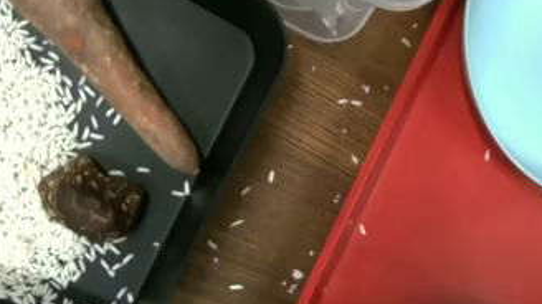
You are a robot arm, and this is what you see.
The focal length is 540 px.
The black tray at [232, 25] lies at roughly 0.266 meters from the camera.
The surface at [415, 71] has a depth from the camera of 0.267 meters.
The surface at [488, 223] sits 0.291 meters from the camera.
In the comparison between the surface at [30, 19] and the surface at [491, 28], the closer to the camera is the surface at [30, 19].
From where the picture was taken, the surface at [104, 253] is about 0.268 meters away.
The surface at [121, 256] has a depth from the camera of 0.269 meters.
